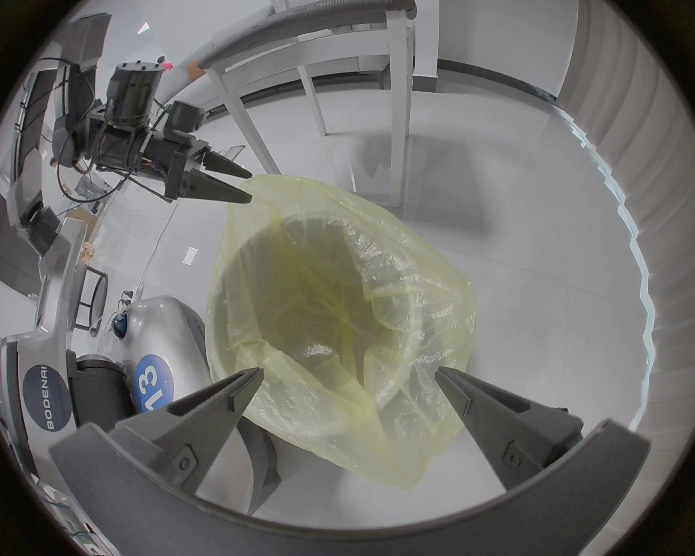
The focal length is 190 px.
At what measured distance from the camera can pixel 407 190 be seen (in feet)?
1.60

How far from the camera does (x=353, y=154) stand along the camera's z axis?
58.7cm

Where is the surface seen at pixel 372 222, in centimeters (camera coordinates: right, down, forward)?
(2.4, -5.3, 17.5)

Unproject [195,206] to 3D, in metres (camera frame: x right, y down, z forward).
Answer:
(-0.670, -0.317, 0.657)

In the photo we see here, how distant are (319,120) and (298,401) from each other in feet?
2.83

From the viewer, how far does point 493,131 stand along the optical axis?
1.792 feet

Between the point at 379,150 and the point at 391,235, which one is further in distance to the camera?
the point at 379,150

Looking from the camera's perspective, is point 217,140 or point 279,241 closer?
point 279,241

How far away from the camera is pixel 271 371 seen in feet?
0.50

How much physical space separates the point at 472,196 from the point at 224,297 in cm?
61.1

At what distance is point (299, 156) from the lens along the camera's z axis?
0.64 m

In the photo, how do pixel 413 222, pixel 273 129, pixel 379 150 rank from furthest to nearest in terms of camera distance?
pixel 273 129, pixel 379 150, pixel 413 222

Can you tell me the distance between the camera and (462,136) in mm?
550

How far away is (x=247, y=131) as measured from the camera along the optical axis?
1.078ft

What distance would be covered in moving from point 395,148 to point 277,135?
29.52 inches

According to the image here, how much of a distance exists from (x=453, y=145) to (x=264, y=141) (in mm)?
834

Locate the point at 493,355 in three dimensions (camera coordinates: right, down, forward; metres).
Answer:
(0.305, 0.160, 0.312)

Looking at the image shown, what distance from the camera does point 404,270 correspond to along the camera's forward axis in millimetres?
162

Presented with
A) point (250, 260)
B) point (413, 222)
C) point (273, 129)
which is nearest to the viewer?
point (250, 260)

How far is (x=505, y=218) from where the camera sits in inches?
15.99

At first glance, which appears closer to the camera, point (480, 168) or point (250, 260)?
point (250, 260)

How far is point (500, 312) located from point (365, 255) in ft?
1.20

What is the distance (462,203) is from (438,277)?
43.1 centimetres
